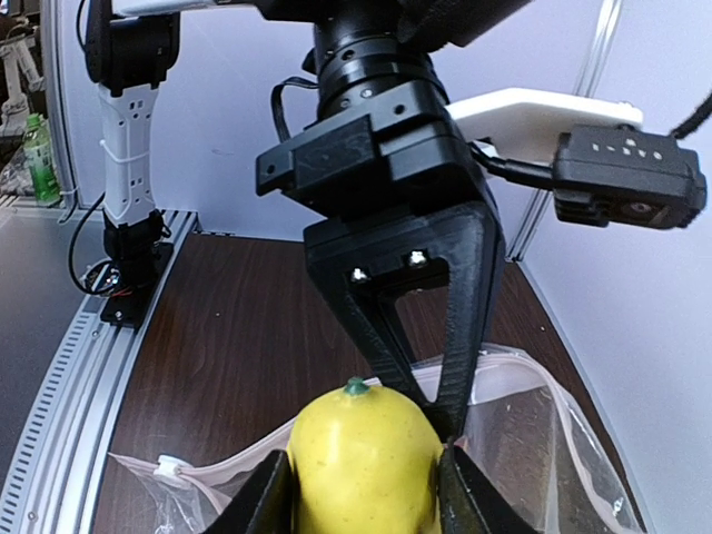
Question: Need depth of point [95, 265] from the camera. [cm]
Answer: around 54.7 centimetres

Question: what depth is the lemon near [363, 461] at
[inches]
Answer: around 3.1 inches

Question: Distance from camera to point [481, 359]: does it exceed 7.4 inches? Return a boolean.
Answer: false

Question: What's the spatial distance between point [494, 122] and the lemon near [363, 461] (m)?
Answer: around 0.108 metres

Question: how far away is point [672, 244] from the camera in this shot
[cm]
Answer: around 43.5 centimetres

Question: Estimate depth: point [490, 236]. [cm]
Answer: around 11.6 centimetres

